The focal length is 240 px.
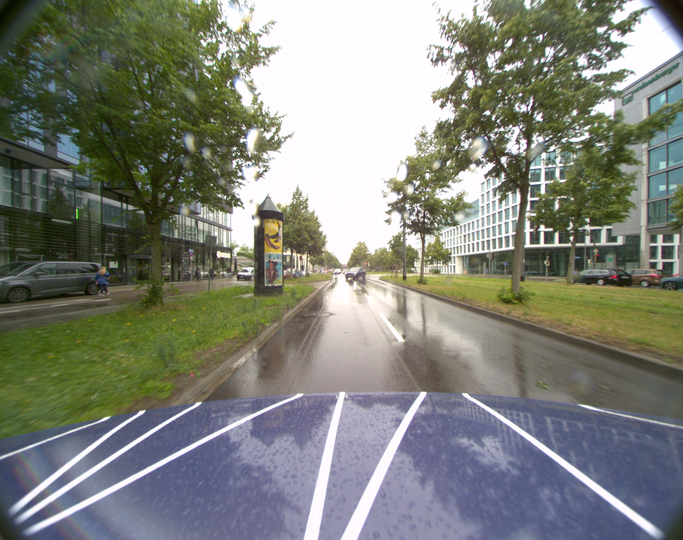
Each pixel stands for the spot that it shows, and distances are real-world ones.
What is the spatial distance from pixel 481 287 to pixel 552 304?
7.75m

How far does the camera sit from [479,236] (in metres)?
73.7

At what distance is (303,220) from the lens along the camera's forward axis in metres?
27.6

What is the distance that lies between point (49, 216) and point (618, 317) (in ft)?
94.2

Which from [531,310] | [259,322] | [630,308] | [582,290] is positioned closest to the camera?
[259,322]

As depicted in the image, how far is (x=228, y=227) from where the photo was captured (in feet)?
127

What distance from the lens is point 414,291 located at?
14.8 m

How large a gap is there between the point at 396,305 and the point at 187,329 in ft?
23.9

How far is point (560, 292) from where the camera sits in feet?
43.3

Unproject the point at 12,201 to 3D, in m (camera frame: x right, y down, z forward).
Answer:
(-19.25, -4.17, 13.98)

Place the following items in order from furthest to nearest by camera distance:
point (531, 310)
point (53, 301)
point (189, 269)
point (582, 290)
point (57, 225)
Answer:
point (189, 269) → point (57, 225) → point (582, 290) → point (53, 301) → point (531, 310)

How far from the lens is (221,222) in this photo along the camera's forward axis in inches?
1486

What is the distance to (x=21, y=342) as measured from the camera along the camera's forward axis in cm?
483

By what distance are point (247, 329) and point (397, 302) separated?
276 inches

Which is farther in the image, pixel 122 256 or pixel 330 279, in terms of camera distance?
pixel 330 279

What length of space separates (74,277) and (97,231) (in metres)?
8.93

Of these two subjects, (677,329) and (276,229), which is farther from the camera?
(276,229)

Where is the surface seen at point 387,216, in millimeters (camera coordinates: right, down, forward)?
(3121, -3897, 16726)

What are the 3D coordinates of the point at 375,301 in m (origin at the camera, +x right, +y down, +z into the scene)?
(1.55, 1.36, 11.41)

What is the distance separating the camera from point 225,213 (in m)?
10.6

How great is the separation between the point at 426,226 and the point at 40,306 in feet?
70.1

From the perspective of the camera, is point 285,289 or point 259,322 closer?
point 259,322

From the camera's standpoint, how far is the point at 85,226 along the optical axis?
1917cm
